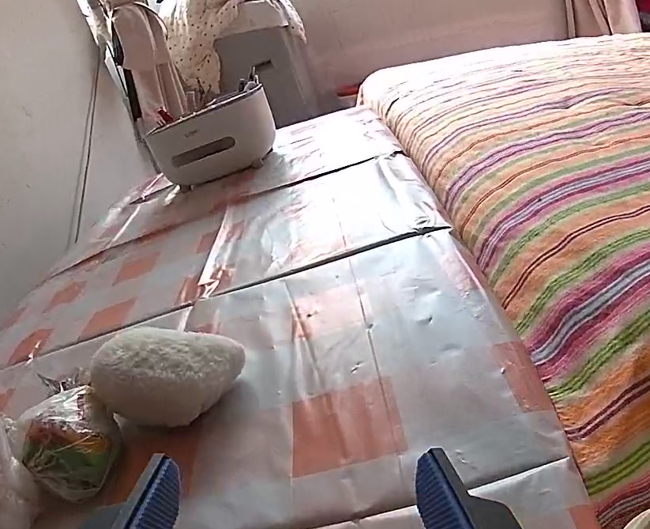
**Question:** Tell me the distance from the viewpoint to the spot at (78,258). (Unit: meters)
**Answer:** 0.686 m

**Question:** What's the distance between the spot at (306,164) and the spot at (78,258) (meters)?
**Answer:** 0.375 m

**Question:** Q: distance between the spot at (51,150) and the spot at (313,445) (meters)?
**Answer:** 1.154 m

**Question:** Please report the distance between the lens and the spot at (51,150). (Unit: meters)
**Answer:** 1.075 m

**Question:** From the camera's point of view, is the spot at (313,445) or the spot at (212,75) farther away?
**Answer:** The spot at (212,75)

**Question:** Quick one: depth of the spot at (458,1) (meters)?
**Answer:** 2.349 m

**Question:** Please tell me the depth of the spot at (306,164) as seen from the camera. (Unit: meters)
**Answer:** 0.690 m

